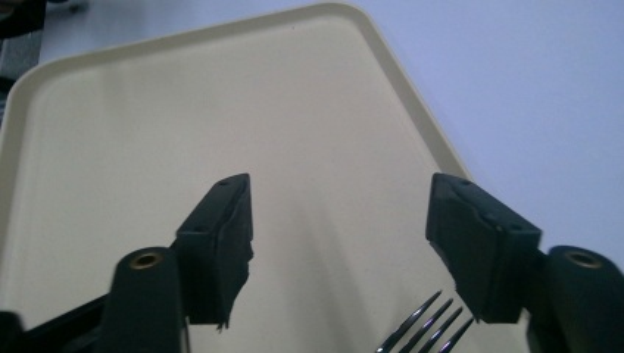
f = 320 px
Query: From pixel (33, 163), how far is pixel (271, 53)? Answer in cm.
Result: Approximately 17.9 centimeters.
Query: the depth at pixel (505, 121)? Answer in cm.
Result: Approximately 22.0 centimeters.
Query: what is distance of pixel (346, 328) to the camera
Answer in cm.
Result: Approximately 15.6 centimeters.
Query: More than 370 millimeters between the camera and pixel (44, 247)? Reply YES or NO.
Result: NO.
